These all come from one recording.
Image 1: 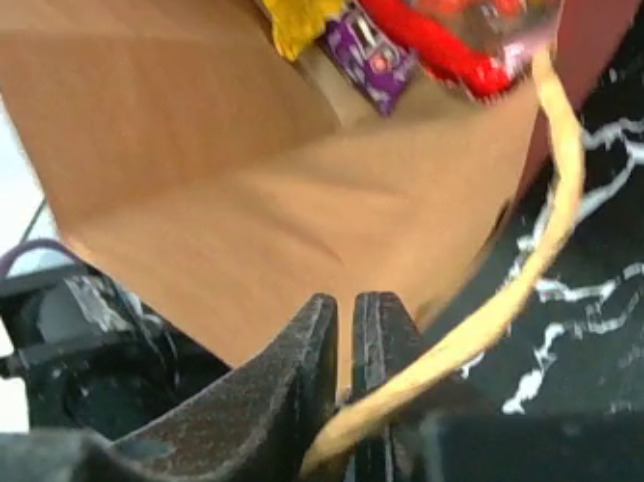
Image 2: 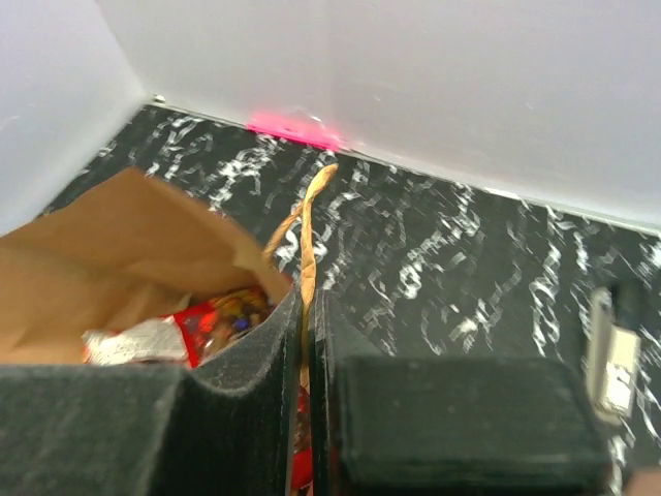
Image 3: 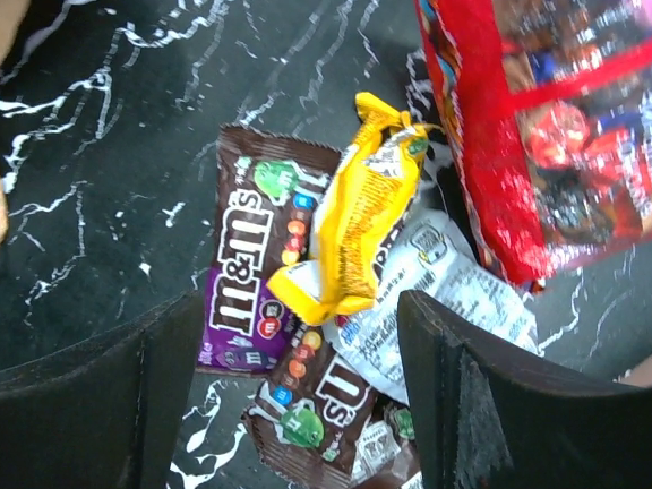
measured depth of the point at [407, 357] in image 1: 10.5 centimeters
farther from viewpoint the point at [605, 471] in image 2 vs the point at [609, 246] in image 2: the point at [609, 246] in image 2
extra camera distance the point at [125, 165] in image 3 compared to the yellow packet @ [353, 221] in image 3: 5.1 centimeters
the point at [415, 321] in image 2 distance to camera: 48.2 centimeters
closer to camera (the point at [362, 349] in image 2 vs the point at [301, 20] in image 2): the point at [362, 349] in image 2
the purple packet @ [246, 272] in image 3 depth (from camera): 21.8 centimeters
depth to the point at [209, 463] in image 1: 6.8 centimeters
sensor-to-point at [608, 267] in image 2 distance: 50.2 centimeters
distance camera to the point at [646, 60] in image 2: 40.1 centimeters
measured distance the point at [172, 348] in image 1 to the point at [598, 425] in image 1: 38.9 centimeters
